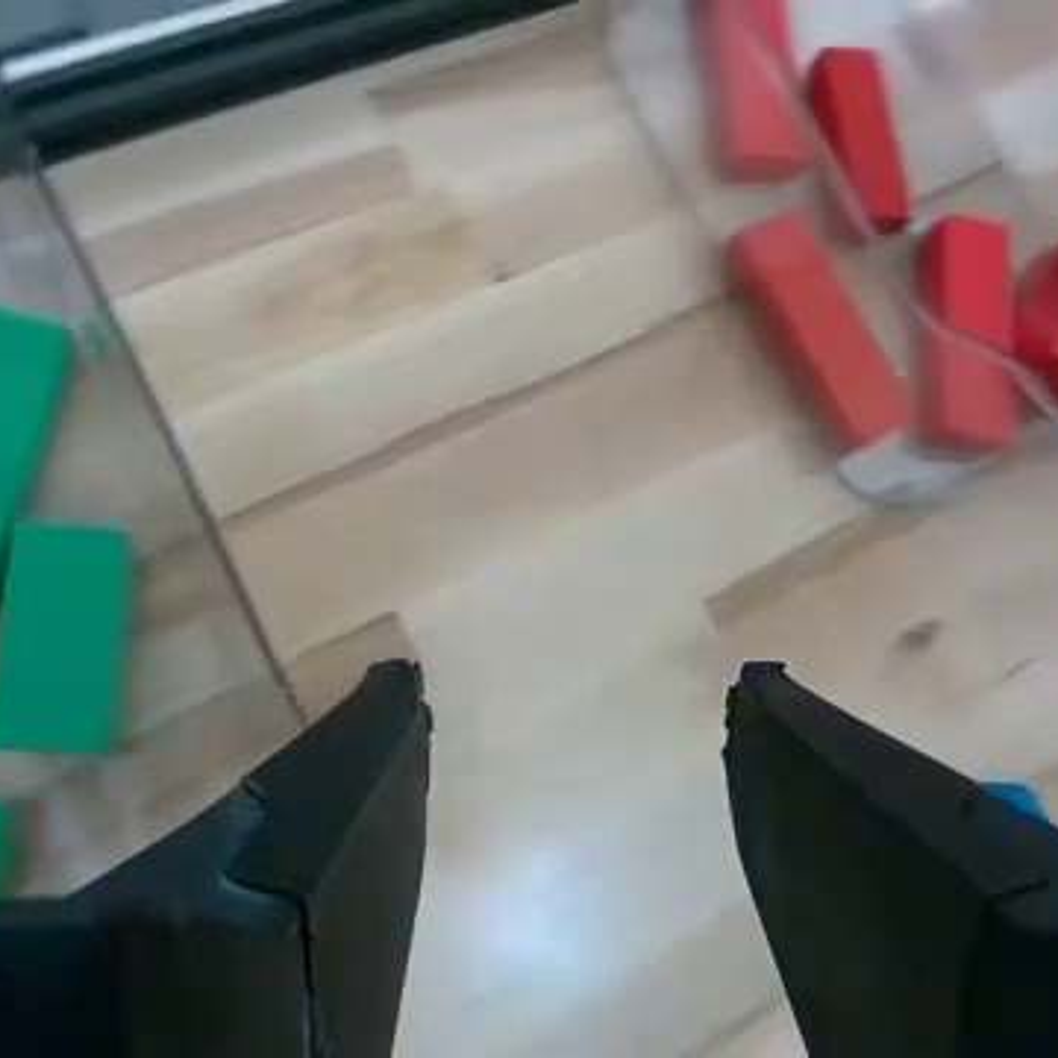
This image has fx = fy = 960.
Based on the photo, the length of the red block at (x=827, y=351) is estimated at 8.9 centimetres.
Looking through the camera, the red block at (x=827, y=351) is about 33.7 centimetres away.
The red block at (x=827, y=351) is approximately 3.4 centimetres in width.
